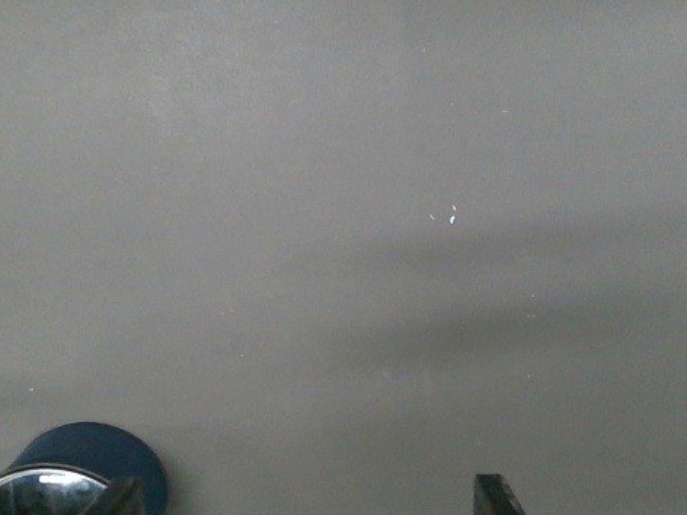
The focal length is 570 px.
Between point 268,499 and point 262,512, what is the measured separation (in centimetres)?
1.8

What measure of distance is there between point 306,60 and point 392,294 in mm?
223

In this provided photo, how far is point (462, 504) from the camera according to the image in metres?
0.600

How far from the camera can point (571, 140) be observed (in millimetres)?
512

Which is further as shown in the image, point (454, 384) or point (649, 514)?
point (649, 514)

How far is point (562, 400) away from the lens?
572mm

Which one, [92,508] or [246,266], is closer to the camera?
[92,508]

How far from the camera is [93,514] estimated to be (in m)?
0.124

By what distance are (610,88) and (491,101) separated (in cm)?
10.5

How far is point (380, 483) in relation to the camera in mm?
592

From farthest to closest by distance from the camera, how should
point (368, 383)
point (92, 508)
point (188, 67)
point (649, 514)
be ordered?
point (649, 514) > point (368, 383) > point (188, 67) > point (92, 508)

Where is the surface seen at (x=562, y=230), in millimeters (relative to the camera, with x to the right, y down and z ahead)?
(206, -25, 531)

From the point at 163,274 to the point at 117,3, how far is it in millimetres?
232

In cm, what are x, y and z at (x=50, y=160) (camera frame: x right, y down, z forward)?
(-26.0, -8.5, 50.6)

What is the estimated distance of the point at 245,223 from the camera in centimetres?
52.3

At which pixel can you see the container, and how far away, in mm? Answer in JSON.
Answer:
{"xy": [80, 474], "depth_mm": 500}

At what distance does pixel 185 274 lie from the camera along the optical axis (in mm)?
533

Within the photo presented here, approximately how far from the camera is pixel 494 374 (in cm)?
56.4
